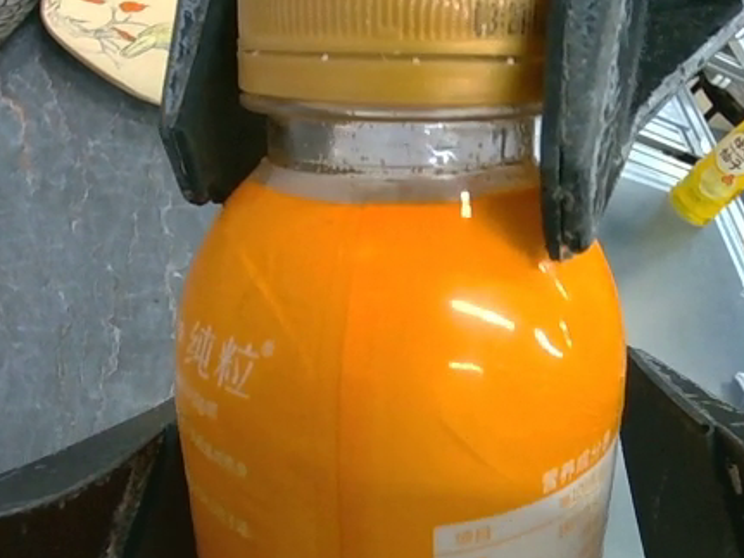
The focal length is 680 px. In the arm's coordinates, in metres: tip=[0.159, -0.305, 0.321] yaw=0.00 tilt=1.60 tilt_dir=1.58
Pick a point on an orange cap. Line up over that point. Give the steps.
Orange cap: at (363, 12)
Spot straight below the gripper: (441, 359)
Error right in the picture: about -0.044 m
Error up in the picture: about -0.020 m (measured in the arm's xy plane; from this camera angle, the point appears above the landing spot)
Picture right, in the arm's axes = (cos(yaw), sin(yaw)) = (cos(0.00), sin(0.00)) = (1.000, 0.000)
Picture up, in the arm's axes = (-sin(yaw), cos(yaw)) = (0.000, 1.000)
Move = error right * picture right + error up * picture up = -0.044 * (1.000, 0.000) + (-0.020) * (0.000, 1.000) = (-0.044, -0.020) m
Target = tip + move = (0.159, -0.305) + (-0.044, -0.020) = (0.115, -0.325) m
Length of the move = sqrt((-0.044)^2 + (-0.020)^2) = 0.048 m
Lined up before the move (within 0.02 m)? 0.048 >= 0.02, so no
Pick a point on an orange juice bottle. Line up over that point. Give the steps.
Orange juice bottle: at (401, 380)
Spot straight below the gripper: (441, 359)
Error right in the picture: about -0.030 m
Error up in the picture: about -0.048 m
Picture right, in the arm's axes = (cos(yaw), sin(yaw)) = (cos(0.00), sin(0.00)) = (1.000, 0.000)
Picture up, in the arm's axes = (-sin(yaw), cos(yaw)) = (0.000, 1.000)
Move = error right * picture right + error up * picture up = -0.030 * (1.000, 0.000) + (-0.048) * (0.000, 1.000) = (-0.030, -0.048) m
Target = tip + move = (0.159, -0.305) + (-0.030, -0.048) = (0.129, -0.353) m
Length of the move = sqrt((-0.030)^2 + (-0.048)^2) = 0.057 m
Lined up before the move (within 0.02 m)? 0.057 >= 0.02, so no
